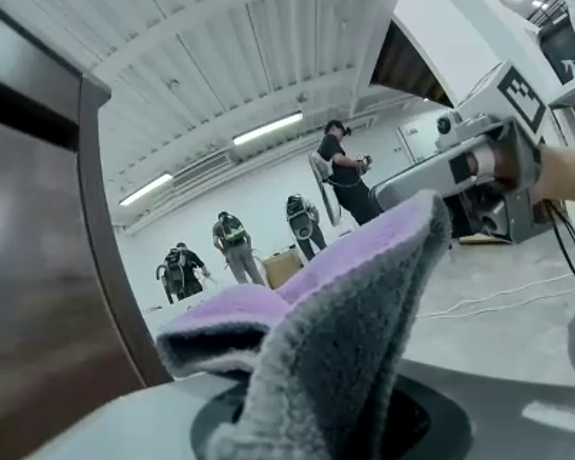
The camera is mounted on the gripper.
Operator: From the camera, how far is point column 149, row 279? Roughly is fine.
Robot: 467 cm
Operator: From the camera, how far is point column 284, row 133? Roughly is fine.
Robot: 439 cm
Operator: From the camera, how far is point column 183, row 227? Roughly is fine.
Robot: 474 cm
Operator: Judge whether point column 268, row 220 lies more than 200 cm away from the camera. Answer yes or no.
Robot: yes
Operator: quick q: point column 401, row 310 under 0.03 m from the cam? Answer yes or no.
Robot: no
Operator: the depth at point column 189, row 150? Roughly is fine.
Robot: 365 cm
